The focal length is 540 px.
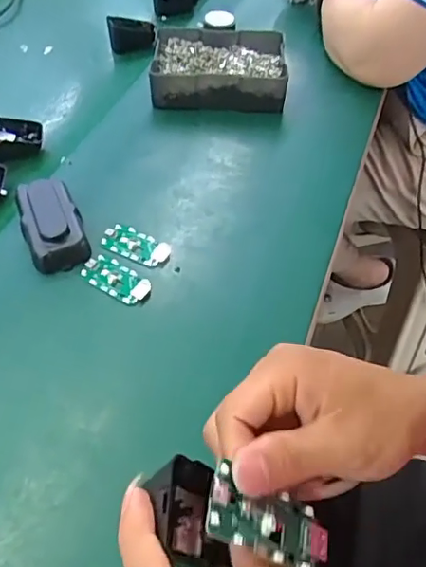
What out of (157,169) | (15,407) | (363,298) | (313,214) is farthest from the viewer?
(363,298)

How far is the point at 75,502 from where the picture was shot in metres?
0.35

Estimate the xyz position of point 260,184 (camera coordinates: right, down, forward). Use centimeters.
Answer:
(4.8, -10.2, 55.0)

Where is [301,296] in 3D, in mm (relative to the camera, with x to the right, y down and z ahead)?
(75, 11, 461)

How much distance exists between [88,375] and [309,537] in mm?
214

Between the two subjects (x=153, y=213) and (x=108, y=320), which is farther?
(x=153, y=213)

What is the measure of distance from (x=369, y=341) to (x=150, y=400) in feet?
2.76

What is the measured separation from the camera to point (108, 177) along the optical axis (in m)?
0.56

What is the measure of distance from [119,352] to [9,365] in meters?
0.08

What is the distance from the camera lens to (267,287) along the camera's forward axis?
1.539 feet

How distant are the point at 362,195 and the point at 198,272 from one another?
41.6cm

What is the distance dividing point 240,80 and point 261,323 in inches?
11.95

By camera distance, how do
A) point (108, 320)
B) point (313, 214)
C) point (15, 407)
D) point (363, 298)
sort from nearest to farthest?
1. point (15, 407)
2. point (108, 320)
3. point (313, 214)
4. point (363, 298)

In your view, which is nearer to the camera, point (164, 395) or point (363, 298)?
point (164, 395)

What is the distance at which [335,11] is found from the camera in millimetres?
638

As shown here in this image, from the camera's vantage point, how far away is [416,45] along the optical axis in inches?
24.59

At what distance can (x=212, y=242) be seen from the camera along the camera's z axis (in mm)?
503

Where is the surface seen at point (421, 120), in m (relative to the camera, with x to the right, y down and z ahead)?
(0.302, -0.236, 0.777)

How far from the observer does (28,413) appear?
0.39 m

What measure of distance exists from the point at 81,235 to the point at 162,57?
0.30 metres

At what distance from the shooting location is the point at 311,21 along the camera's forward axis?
0.81 meters

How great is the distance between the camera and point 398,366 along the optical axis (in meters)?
1.03

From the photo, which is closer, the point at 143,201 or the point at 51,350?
the point at 51,350
